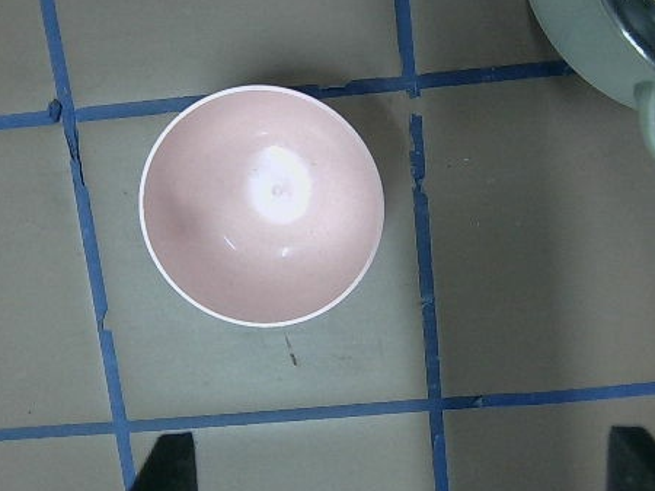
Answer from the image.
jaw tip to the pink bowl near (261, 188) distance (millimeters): 321
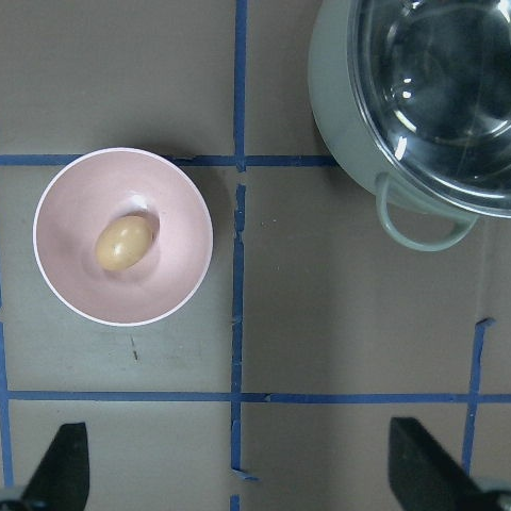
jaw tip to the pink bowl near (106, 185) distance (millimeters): 304
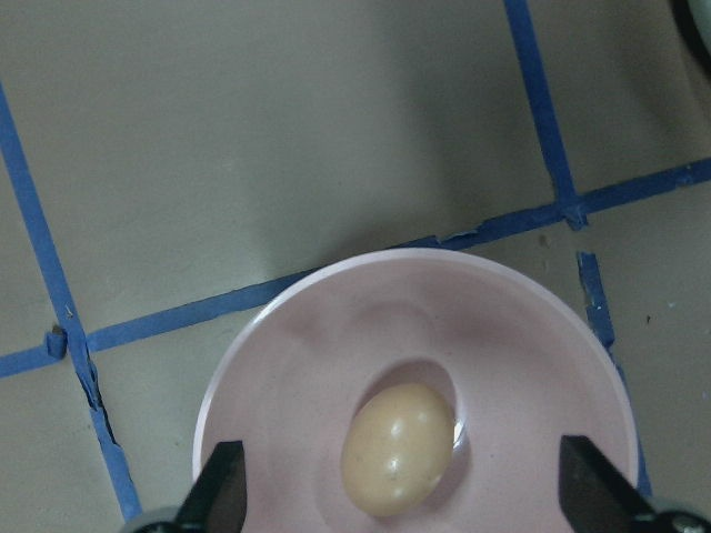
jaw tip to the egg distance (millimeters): 46
